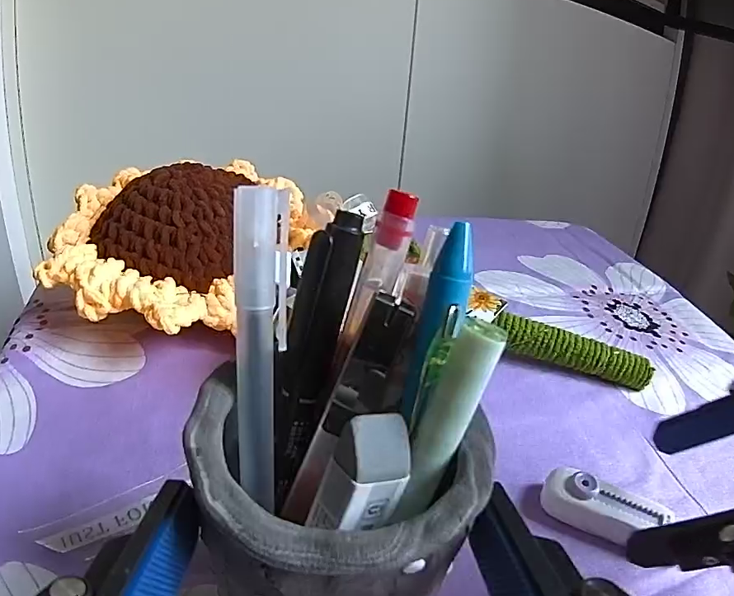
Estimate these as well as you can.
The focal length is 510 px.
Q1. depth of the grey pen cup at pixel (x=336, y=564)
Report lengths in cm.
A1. 8.1

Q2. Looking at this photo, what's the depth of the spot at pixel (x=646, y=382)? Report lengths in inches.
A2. 11.6

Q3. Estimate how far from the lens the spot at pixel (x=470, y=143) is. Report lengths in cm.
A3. 73.6

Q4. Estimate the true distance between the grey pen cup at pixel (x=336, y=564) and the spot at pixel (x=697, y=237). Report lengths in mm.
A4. 1012

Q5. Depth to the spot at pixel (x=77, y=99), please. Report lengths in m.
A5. 0.536

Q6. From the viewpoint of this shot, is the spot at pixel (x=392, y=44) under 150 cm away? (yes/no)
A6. Yes.

